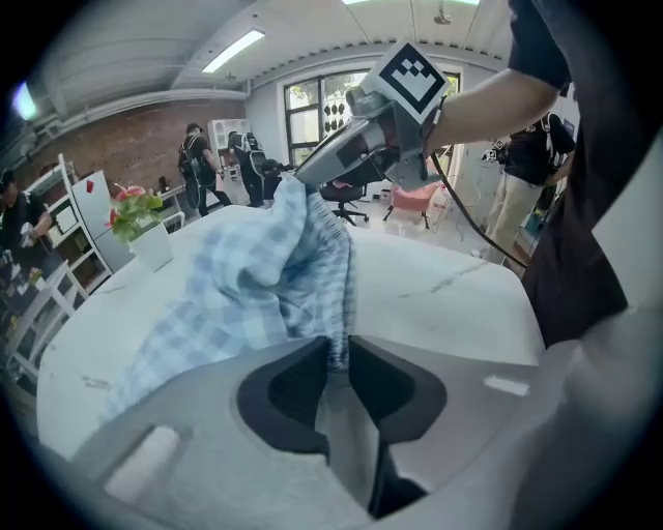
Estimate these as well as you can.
deeper of the surface at (x=384, y=128) and the surface at (x=427, y=222): the surface at (x=427, y=222)
deeper of the surface at (x=368, y=193) and the surface at (x=438, y=133): the surface at (x=368, y=193)
deeper of the surface at (x=328, y=168) and the surface at (x=300, y=122): the surface at (x=300, y=122)
the surface at (x=289, y=194) to the surface at (x=384, y=128) dist: 11.6 cm
viewer distance to the surface at (x=289, y=194): 15.6 cm
the surface at (x=300, y=122) ↔ the surface at (x=328, y=168) distance: 418.3 cm
